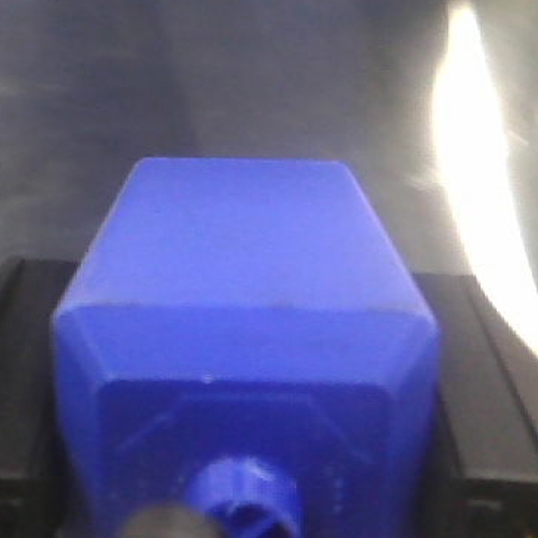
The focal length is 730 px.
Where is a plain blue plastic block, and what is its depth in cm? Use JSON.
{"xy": [245, 329], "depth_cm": 7.7}
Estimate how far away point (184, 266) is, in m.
0.090
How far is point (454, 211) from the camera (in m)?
0.321
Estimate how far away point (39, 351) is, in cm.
8.7
